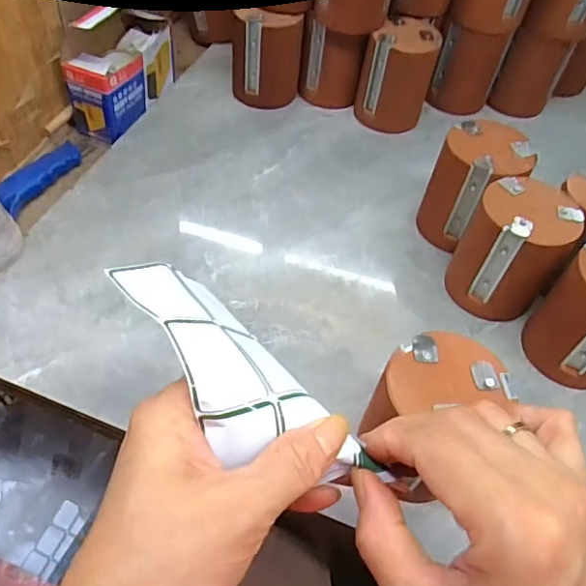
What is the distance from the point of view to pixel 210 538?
0.18m

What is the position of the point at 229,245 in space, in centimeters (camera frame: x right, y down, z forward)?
(-6.0, -4.5, 51.2)

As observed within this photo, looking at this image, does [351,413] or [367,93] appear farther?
[367,93]

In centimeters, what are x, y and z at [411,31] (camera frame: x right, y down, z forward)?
(12.8, -28.2, 58.9)

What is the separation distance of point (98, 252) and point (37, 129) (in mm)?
181

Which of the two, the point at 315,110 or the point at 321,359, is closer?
the point at 321,359

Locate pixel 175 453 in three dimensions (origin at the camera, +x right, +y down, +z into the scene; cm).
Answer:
(-4.3, 5.9, 19.5)

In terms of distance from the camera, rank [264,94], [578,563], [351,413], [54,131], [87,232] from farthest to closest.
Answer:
1. [264,94]
2. [54,131]
3. [87,232]
4. [351,413]
5. [578,563]

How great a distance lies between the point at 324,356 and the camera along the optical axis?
1.467 feet

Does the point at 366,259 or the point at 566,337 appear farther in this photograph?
the point at 366,259

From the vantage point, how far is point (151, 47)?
0.59m

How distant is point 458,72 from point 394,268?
285 mm

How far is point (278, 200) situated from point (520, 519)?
1.394 ft

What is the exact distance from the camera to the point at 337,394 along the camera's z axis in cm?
42.8

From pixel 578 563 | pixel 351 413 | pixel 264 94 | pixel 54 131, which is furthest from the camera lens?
pixel 264 94

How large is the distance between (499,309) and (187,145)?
368 mm

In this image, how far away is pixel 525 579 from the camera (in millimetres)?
169

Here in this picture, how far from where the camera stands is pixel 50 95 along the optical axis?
0.56 metres

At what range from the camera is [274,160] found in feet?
1.94

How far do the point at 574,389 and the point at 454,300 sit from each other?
0.12 metres

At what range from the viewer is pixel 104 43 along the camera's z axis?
60.7 centimetres

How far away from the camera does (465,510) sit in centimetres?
18.4

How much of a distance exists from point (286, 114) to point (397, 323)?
1.024 feet
